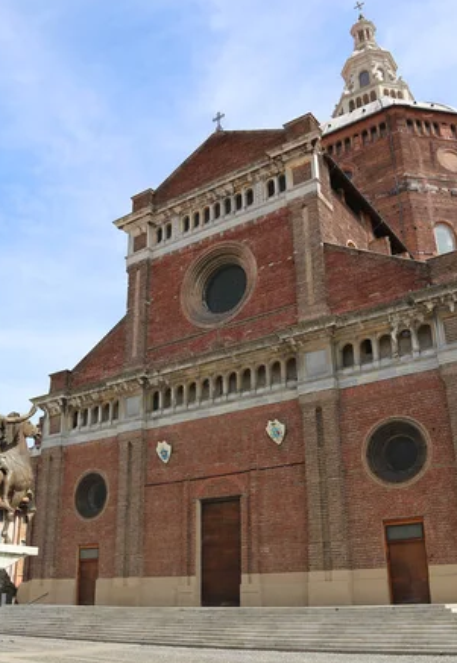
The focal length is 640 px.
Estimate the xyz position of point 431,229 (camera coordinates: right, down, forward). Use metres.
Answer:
(11.26, -5.60, 36.50)

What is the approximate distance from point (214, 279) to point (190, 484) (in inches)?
373

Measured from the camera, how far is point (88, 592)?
2729 centimetres

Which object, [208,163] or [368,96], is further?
[368,96]

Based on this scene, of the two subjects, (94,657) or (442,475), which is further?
(442,475)

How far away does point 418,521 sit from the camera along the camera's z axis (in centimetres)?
2031

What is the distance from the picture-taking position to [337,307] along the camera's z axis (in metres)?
24.3

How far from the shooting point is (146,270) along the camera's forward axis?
3149 cm

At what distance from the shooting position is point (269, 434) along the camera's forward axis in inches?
933

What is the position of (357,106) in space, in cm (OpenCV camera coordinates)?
(966, -1681, 4981)

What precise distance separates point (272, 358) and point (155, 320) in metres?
7.61

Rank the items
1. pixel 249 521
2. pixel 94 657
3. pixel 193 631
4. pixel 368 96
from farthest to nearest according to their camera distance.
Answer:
pixel 368 96 > pixel 249 521 > pixel 193 631 > pixel 94 657

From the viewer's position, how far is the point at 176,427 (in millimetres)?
26825

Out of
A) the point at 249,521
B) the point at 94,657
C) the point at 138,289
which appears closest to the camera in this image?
the point at 94,657

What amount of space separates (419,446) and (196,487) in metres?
9.04

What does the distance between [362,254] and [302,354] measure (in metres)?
4.36

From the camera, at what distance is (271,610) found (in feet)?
62.8

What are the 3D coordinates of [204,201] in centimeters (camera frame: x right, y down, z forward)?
(-116, -611, 3065)

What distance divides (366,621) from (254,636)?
3.03 metres

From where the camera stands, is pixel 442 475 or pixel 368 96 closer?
pixel 442 475

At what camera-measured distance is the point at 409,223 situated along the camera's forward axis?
3683 centimetres

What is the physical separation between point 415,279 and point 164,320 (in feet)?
38.8

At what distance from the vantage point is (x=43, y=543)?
94.6ft
